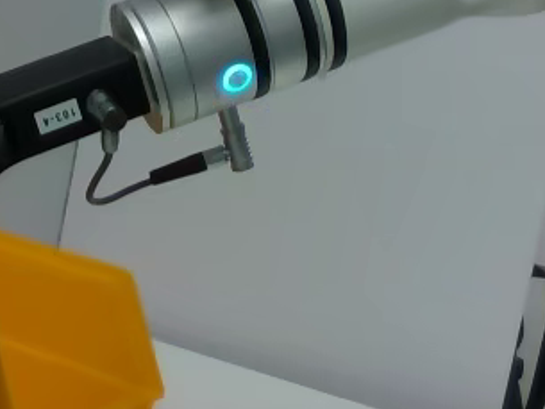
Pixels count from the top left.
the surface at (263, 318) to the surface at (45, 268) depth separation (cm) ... 32.4
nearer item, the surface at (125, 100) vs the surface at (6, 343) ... surface at (125, 100)
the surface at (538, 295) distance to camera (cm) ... 237.4
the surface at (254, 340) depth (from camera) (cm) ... 95.1
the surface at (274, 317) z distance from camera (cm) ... 94.6
